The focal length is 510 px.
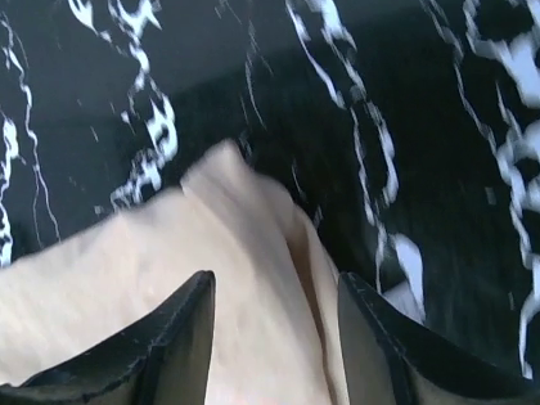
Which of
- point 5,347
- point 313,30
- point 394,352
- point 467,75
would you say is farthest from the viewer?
point 5,347

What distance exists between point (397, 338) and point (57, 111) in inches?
8.97

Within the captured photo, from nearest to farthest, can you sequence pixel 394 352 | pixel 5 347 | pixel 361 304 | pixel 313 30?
pixel 394 352 < pixel 361 304 < pixel 313 30 < pixel 5 347

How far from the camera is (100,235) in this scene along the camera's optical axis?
255 millimetres

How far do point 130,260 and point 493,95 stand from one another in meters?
0.176

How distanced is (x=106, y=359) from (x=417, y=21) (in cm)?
15.1

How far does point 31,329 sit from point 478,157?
26.5cm

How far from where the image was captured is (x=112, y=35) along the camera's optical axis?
0.780 ft

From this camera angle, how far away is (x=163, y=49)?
22.6cm

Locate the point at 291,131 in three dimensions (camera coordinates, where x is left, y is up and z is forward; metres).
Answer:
(-0.009, 0.029, 0.205)

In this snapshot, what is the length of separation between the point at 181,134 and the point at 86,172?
0.212 feet

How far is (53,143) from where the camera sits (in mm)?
268

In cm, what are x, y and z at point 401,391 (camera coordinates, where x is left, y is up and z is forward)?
(-2.0, -2.8, 7.3)

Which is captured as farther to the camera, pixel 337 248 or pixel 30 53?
pixel 30 53

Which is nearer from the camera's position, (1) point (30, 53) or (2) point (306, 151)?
(2) point (306, 151)

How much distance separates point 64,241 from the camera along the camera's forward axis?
273mm

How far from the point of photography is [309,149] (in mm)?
203

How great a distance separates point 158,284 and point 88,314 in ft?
0.214

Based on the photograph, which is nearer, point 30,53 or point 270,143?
point 270,143

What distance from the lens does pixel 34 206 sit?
28.3 centimetres

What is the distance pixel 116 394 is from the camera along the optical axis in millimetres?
64

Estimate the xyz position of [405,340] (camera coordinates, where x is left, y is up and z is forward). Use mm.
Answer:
(-25, -25, 92)

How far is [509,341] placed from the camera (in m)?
0.181
